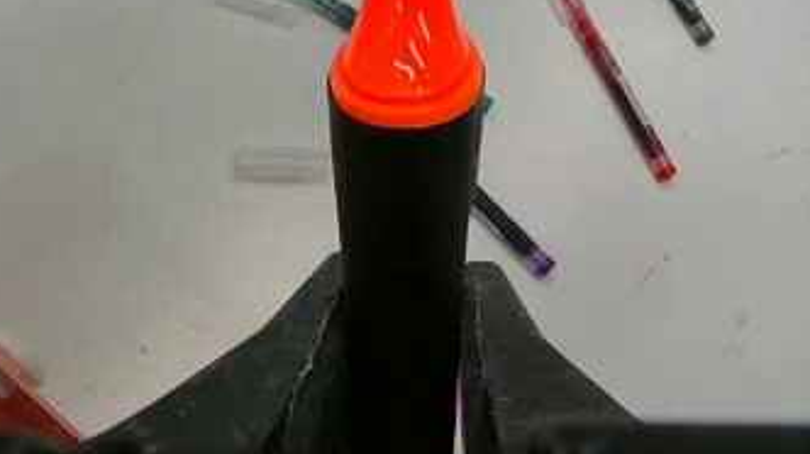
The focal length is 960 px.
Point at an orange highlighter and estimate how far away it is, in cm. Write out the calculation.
Location: (406, 84)
Endpoints: (337, 198), (472, 198)
Size in pixels = 472 - 337 = 135 px
True size: about 1.5 cm
Depth = focal length * true size / size in pixels = 960 * 1.5 / 135 = 10.7 cm
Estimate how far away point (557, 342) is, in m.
0.436
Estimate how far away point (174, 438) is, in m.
0.078
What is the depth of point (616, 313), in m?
0.451
